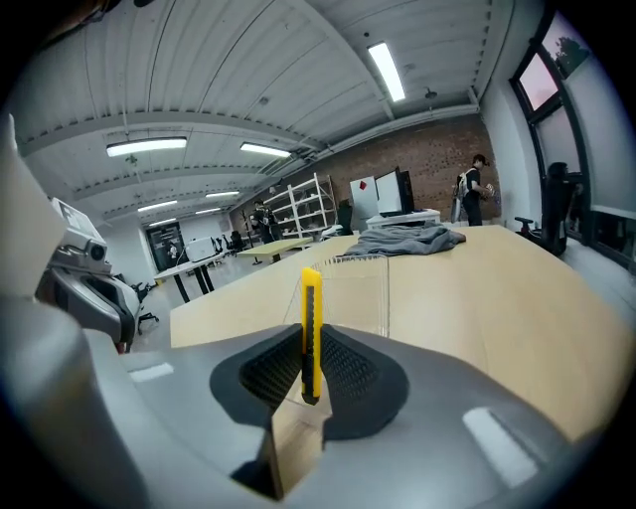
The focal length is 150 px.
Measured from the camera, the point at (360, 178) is 358.7cm away.
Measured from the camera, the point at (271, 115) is 211.6cm away.
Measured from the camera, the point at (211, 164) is 314.0cm away.
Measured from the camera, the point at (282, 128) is 262.7cm away.
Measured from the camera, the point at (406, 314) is 21.2cm away.
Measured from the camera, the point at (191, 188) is 387.3cm away.
